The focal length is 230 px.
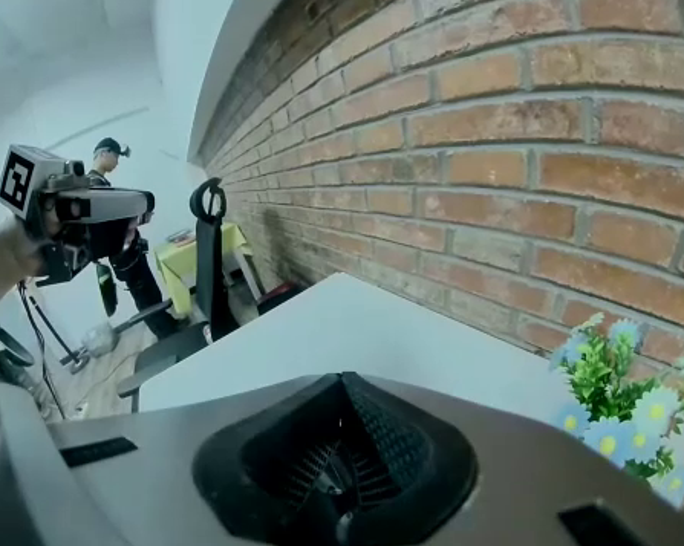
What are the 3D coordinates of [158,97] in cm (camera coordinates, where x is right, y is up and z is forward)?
(-186.6, 175.3, 160.2)

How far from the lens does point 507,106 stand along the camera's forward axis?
0.197 m

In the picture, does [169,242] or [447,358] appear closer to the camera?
[447,358]

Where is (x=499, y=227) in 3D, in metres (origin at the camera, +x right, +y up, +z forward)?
(0.218, 0.062, 0.279)

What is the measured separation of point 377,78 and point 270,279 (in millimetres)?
1433

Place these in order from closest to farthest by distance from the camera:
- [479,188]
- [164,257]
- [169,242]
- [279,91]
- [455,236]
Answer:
[479,188], [455,236], [279,91], [164,257], [169,242]

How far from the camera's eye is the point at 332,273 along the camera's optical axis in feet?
2.451

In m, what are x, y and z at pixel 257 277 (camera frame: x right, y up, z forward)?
(-0.723, -0.043, 1.926)

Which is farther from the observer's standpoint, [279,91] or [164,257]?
[164,257]

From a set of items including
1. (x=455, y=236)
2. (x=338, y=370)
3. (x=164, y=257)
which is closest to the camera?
(x=455, y=236)

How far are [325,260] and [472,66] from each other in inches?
24.83

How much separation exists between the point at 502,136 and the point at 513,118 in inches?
1.02

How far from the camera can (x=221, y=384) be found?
39.4 cm

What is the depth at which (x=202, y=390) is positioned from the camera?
0.385 metres

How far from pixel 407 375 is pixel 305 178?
553 mm

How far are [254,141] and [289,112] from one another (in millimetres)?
334

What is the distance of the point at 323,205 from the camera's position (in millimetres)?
609

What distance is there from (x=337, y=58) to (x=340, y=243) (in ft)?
1.430

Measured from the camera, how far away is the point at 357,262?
1.980ft

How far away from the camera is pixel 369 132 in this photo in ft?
1.233

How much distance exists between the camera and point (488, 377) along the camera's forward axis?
0.994 feet

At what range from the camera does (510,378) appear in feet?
0.944

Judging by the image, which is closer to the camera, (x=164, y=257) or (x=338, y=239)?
(x=338, y=239)
